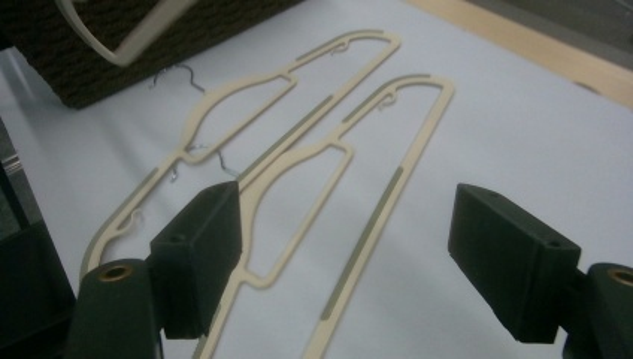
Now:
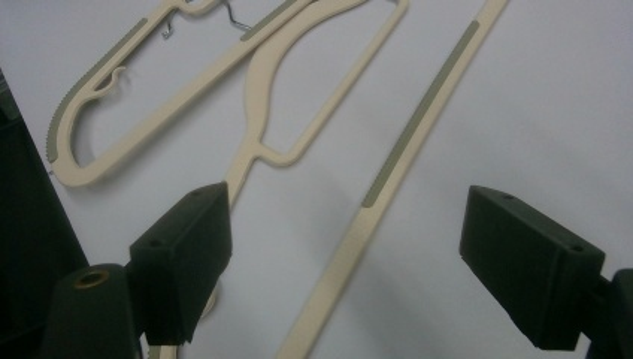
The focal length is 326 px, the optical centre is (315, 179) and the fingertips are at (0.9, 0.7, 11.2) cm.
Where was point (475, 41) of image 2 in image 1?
[401, 181]
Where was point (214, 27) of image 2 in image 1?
[208, 172]
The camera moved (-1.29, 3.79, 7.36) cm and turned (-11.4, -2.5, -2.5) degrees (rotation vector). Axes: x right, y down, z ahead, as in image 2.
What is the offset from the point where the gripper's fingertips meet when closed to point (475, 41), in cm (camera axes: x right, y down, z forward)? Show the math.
Same point in image 1: (401, 181)
Lens distortion: small
With the camera's turn undone = (401, 181) rotated by (11.4, 2.5, 2.5) degrees = (419, 119)
Shift in y = 119 - 41 = 78 px
Pixels from centre = 119 - 179 = -60 px
Depth = (focal length * move down - pixels from centre * move ahead) / shift = (326 * 3.79 - (-60) * 7.36) / 78 = (1235.54 - (-441.6)) / 78 = 1677.14 / 78 = 21.5 cm
Right of the camera = (x - centre x) * depth / focal length = (475 - 315) * 21.5 / 326 = 10.6 cm
Down from the camera = (y - centre y) * depth / focal length = (41 - 179) * 21.5 / 326 = -9.1 cm
Offset = (right, down, depth) - fingertips = (10.6, -9.1, 21.5) - (0.9, 0.7, 11.2) = (9.7, -9.8, 10.3) cm
Between the fingers? no
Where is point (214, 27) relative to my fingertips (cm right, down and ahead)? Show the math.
Same point in image 1: (208, 172)
Lens distortion: small
With the camera's turn undone = (208, 172) rotated by (11.4, 2.5, 2.5) degrees = (223, 102)
Shift in y = 102 - 27 = 75 px
Pixels from centre = 102 - 179 = -77 px
Depth = (focal length * move down - pixels from centre * move ahead) / shift = (326 * 3.79 - (-77) * 7.36) / 75 = (1235.54 - (-566.72)) / 75 = 1802.26 / 75 = 24.0 cm
Right of the camera = (x - centre x) * depth / focal length = (214 - 315) * 24.0 / 326 = -7.4 cm
Down from the camera = (y - centre y) * depth / focal length = (27 - 179) * 24.0 / 326 = -11.2 cm
Offset = (right, down, depth) - fingertips = (-7.4, -11.2, 24.0) - (0.9, 0.7, 11.2) = (-8.3, -11.9, 12.8) cm
Between the fingers? no
